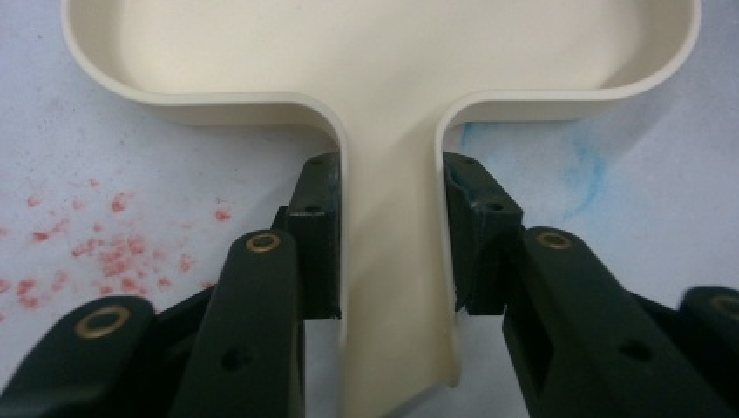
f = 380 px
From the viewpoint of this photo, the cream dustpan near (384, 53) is 11.5cm away.
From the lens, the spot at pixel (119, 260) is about 11.3cm away.
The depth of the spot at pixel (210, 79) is 11.2cm.
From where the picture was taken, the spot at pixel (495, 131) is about 12.0cm away.
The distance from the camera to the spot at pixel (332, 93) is 11.1cm.
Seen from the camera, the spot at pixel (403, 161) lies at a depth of 10.6cm.
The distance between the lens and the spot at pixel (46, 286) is 11.2cm.
